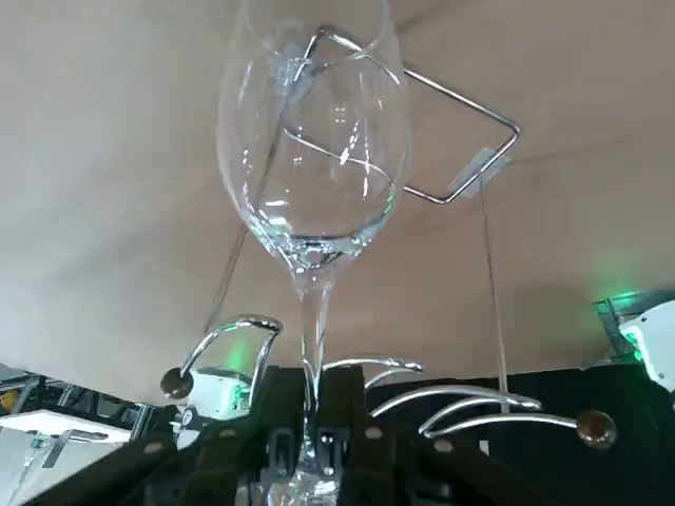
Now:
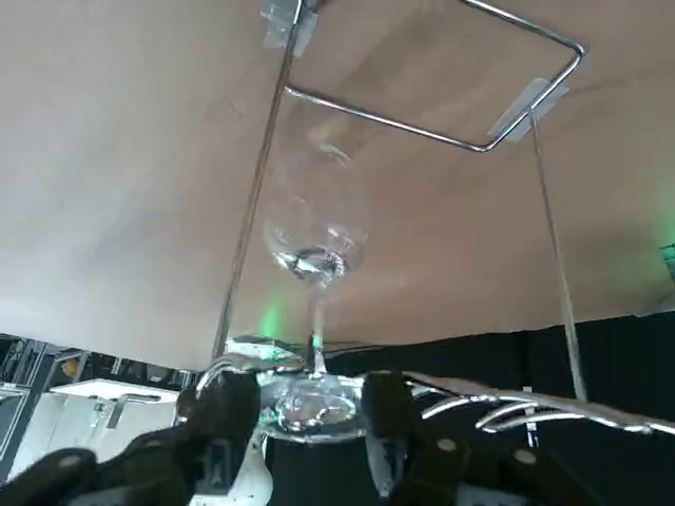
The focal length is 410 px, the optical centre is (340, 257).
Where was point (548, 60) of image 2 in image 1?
[493, 135]
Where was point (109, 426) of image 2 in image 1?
[45, 465]
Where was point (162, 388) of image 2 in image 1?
[112, 425]
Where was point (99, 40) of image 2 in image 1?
[125, 80]
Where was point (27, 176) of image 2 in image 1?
[28, 189]
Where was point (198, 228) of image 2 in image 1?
[182, 252]
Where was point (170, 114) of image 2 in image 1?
[174, 146]
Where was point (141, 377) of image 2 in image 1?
[90, 412]
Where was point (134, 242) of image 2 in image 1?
[116, 261]
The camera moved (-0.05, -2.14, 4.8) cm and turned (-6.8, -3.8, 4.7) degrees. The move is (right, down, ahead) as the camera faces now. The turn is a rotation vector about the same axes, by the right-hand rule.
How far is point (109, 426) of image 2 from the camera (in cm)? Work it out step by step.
Same point in image 1: (45, 465)
Lens distortion: small
With the camera's turn undone = (45, 465) rotated by (6.8, 3.8, -4.7) degrees = (112, 420)
Parallax in y = 420 − 426 = -6 px, too small to triangulate
Depth by eye ≈ 309.4 cm
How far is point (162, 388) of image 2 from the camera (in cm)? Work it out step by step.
Same point in image 1: (112, 425)
Lens distortion: small
With the camera's turn undone = (112, 425) rotated by (6.8, 3.8, -4.7) degrees = (166, 382)
Parallax in y = 382 − 388 = -6 px, too small to triangulate
Depth by eye ≈ 269.4 cm
